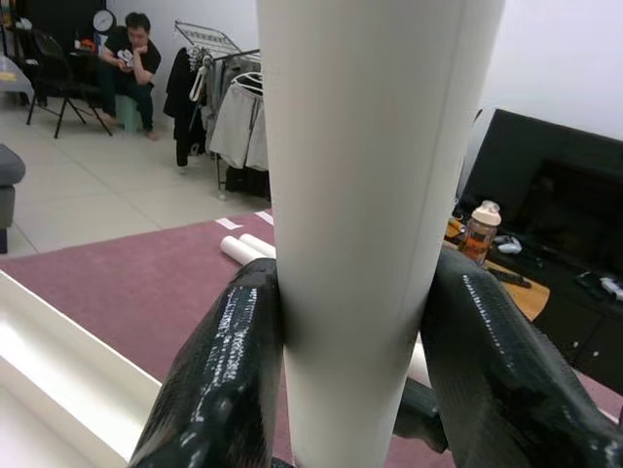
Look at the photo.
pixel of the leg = (371, 196)
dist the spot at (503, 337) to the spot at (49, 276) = 57.6 cm
